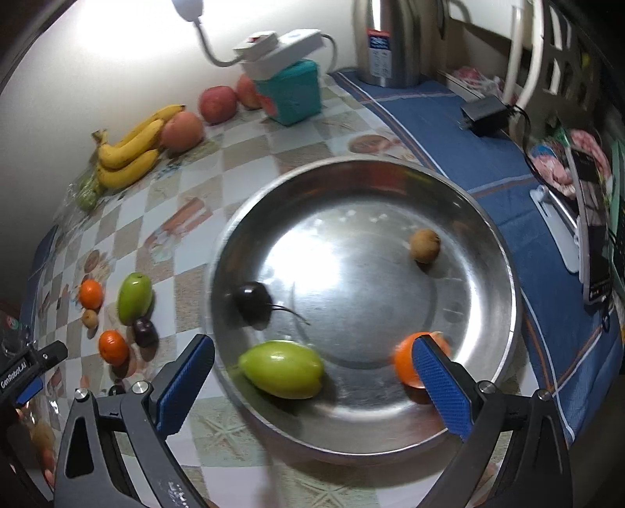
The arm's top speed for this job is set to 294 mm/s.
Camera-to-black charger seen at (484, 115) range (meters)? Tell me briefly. Approximately 0.210 metres.
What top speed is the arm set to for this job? 294 mm/s
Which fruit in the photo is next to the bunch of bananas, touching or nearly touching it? A round reddish-orange fruit, like a peach or apple, is next to the bananas.
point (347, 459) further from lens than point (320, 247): No.
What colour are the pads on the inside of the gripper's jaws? Blue
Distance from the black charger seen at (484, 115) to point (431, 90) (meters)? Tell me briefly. roughly 0.163 metres
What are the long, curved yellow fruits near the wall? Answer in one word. Bananas
